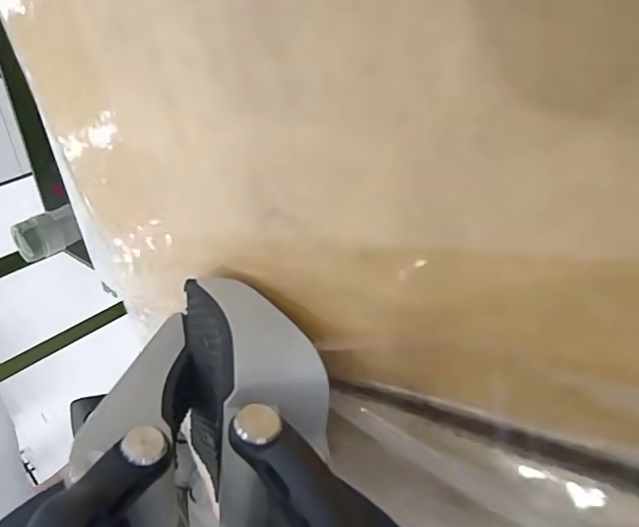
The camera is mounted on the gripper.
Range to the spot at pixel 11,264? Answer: 0.829m
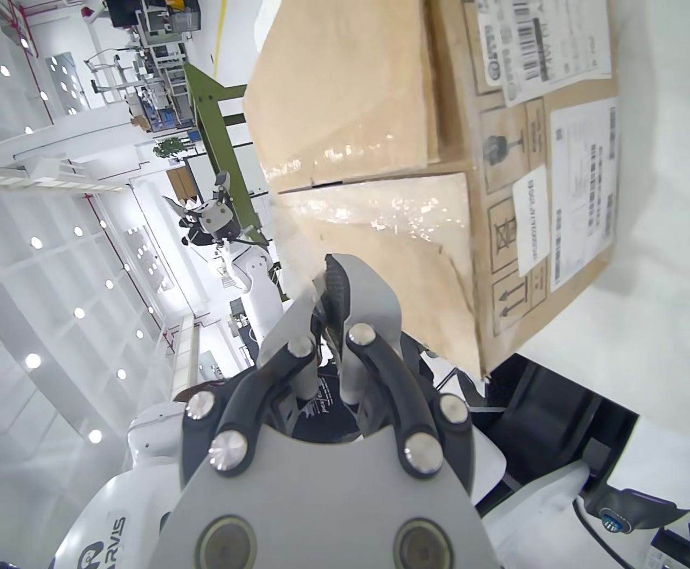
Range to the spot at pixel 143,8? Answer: 2.491m
